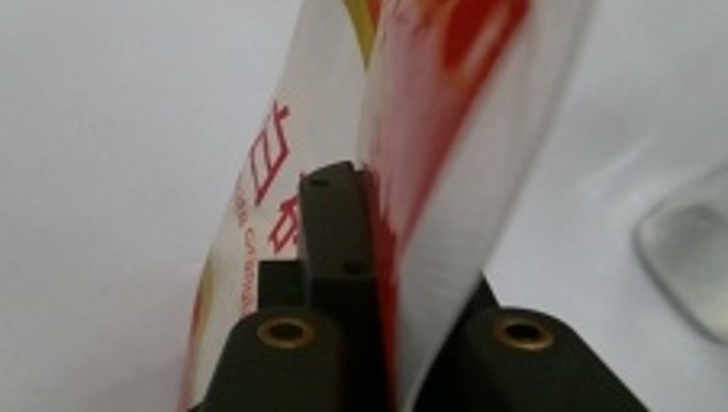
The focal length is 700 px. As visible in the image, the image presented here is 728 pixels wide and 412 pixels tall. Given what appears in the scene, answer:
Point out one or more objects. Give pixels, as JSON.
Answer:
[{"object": "pouch", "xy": [430, 88]}]

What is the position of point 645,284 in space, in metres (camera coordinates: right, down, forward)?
(0.129, 0.037, 0.337)

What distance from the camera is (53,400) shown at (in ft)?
0.679

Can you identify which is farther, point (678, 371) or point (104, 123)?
point (678, 371)

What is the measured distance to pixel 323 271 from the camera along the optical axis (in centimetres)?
8.7

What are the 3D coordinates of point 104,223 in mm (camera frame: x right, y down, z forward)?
(-93, 6, 242)

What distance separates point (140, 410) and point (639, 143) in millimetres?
293

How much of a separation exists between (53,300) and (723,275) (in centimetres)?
26.9

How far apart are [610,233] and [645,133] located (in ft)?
0.260

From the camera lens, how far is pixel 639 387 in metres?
0.308

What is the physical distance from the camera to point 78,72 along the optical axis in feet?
0.877

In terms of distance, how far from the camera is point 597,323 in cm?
31.5

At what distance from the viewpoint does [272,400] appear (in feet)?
0.214

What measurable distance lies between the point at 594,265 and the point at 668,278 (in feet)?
0.107

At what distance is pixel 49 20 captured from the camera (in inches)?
10.76

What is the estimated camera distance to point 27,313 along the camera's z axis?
0.708 feet

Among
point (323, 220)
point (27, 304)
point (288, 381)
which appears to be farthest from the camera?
point (27, 304)

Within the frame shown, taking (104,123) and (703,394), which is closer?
(104,123)
